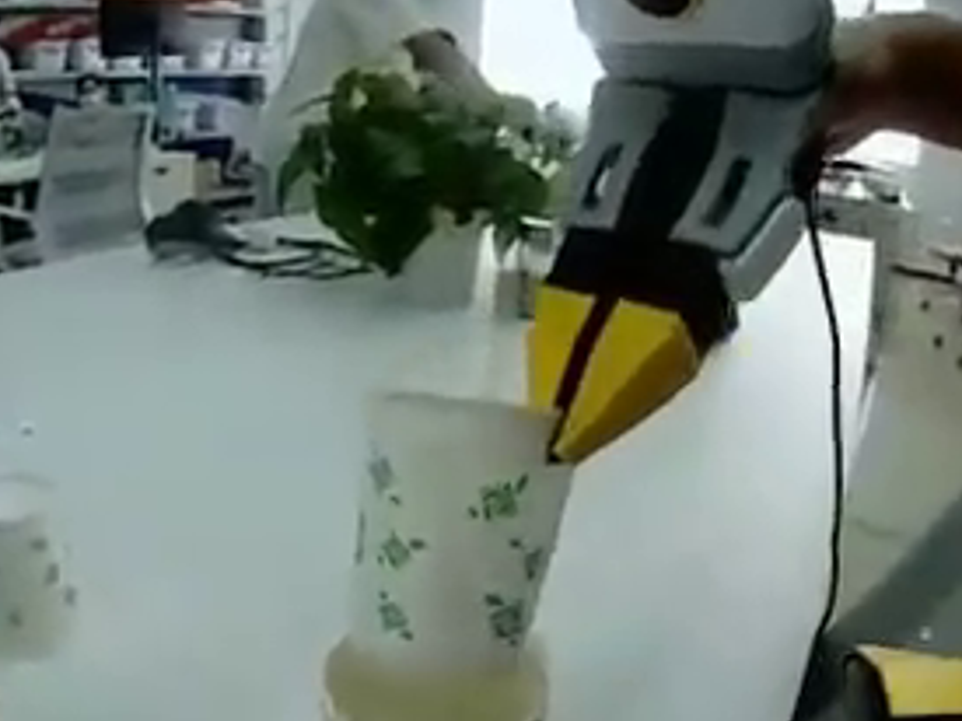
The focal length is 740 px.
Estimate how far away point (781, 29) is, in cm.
18.1
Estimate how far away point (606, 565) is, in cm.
44.3
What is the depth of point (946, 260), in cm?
389.6
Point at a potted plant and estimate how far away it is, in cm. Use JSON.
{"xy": [414, 169], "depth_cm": 85.9}
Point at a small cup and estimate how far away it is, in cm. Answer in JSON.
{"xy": [26, 593], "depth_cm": 32.6}
